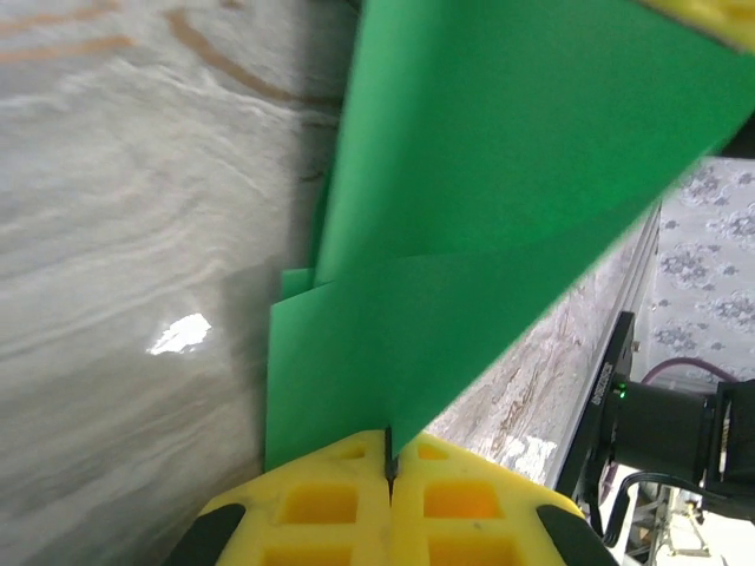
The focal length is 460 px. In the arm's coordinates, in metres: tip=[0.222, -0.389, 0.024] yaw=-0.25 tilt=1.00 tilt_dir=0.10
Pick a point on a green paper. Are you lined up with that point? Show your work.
Green paper: at (512, 130)
Spot straight below the gripper: (347, 442)
Error right in the picture: about 0.006 m
Error up in the picture: about 0.062 m
Picture right, in the arm's axes = (cos(yaw), sin(yaw)) = (cos(-0.25), sin(-0.25)) = (0.969, -0.247)
Picture up, in the arm's axes = (-sin(yaw), cos(yaw)) = (0.247, 0.969)
Move = error right * picture right + error up * picture up = 0.006 * (0.969, -0.247) + 0.062 * (0.247, 0.969) = (0.021, 0.059) m
Target = tip + move = (0.222, -0.389) + (0.021, 0.059) = (0.243, -0.330) m
Length of the move = sqrt(0.021^2 + 0.059^2) = 0.063 m
Lined up (within 0.02 m)? 0.063 >= 0.02, so no
